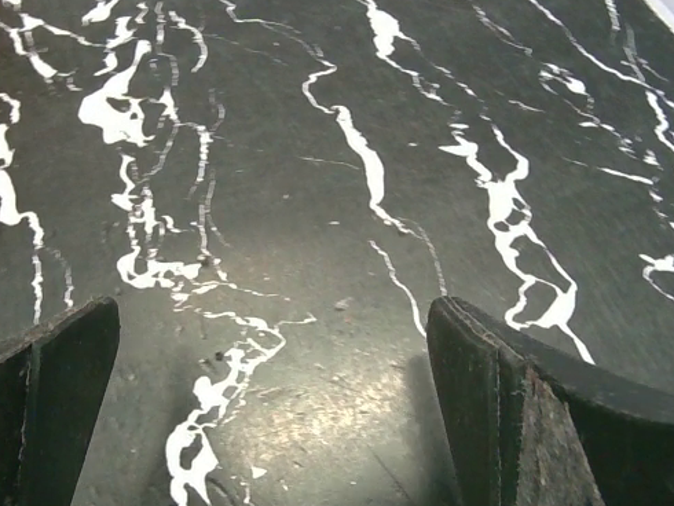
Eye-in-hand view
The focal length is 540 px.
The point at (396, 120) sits 0.223 m from the camera.
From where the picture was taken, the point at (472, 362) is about 0.117 m away.
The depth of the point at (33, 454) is 0.096 m.
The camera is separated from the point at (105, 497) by 0.169 m.
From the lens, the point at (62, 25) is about 0.249 m away.
